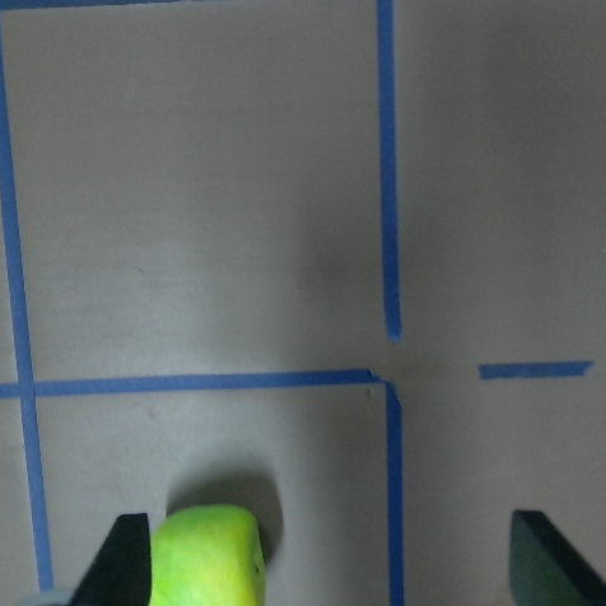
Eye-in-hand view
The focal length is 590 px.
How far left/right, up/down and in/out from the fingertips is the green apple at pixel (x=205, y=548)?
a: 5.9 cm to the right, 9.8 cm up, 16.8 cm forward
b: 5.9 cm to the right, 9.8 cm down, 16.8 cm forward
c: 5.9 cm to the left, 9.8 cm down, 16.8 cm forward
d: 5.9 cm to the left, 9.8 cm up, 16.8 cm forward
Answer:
c
